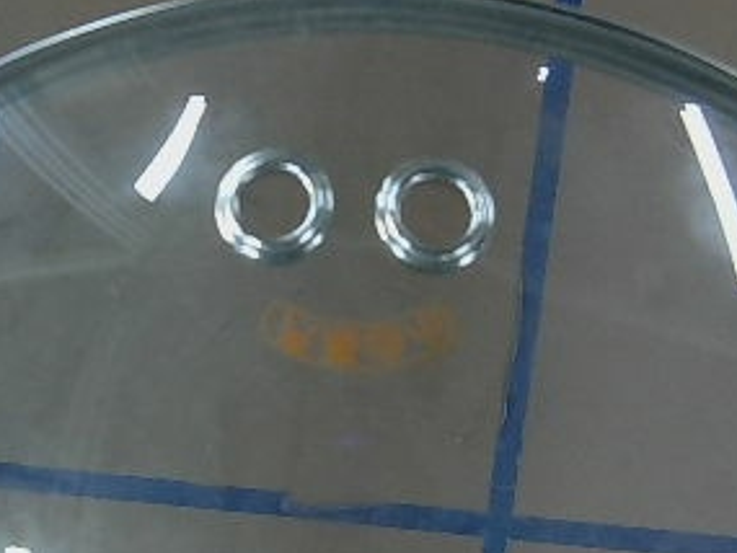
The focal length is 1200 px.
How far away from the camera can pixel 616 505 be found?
17.83 inches

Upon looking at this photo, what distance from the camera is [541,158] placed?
426 mm

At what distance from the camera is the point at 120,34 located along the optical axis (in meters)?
0.221

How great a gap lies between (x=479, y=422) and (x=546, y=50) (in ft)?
0.793

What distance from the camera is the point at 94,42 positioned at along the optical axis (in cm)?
22.9

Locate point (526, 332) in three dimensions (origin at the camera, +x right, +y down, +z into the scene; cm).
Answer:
(5.7, 2.0, 44.1)

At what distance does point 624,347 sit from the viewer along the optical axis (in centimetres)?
44.5

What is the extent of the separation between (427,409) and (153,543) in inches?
4.36

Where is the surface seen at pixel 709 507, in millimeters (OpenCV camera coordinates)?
(126, 86, 455)

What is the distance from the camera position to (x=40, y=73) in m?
0.229

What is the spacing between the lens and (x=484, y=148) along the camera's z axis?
384 mm

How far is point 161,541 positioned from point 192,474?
27 millimetres

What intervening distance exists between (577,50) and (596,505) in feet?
0.889

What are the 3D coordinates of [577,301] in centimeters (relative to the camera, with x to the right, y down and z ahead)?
(7.5, 0.9, 44.1)

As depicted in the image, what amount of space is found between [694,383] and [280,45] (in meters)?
0.279

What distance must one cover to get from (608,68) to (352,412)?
233 mm

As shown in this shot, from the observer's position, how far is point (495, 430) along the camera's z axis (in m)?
0.444

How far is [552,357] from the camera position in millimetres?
443
